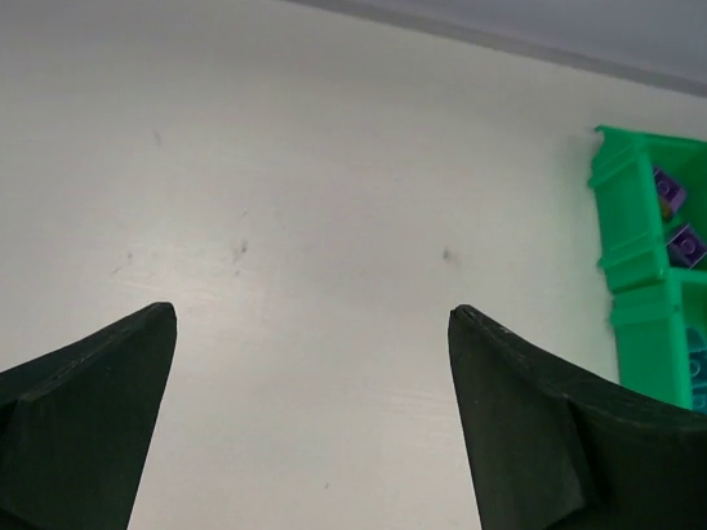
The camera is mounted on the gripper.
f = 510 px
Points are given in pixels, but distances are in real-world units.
1. Please give distance of the spot at <408, 27> from the spot at <569, 428>.
About 56.4 centimeters.
2. How far is the spot at <592, 1> from me, looking through this camera?
About 54.9 centimeters.
3. Distance to the spot at <370, 114> exceeds distance to the spot at <314, 415> by how much?
About 9.6 centimeters.
4. depth from camera for the spot at <408, 27>
About 55.9 centimeters.
5. distance from camera to the spot at <586, 197>?
About 54.0 centimeters.
6. Which is further off, the spot at <569, 428> or the spot at <581, 197>?
The spot at <581, 197>.
